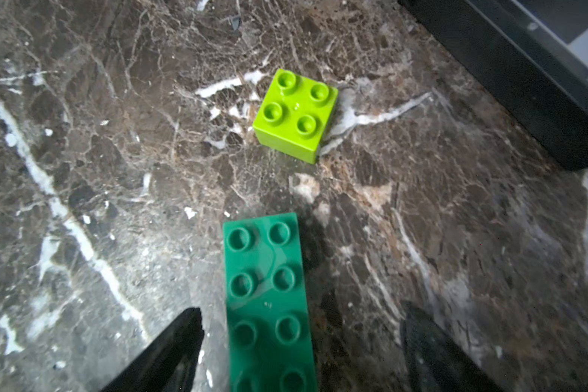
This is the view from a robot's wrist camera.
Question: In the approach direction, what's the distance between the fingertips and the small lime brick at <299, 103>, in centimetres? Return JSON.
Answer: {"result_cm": 5.6}

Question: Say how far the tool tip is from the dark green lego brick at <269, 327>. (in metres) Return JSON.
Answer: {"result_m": 0.013}

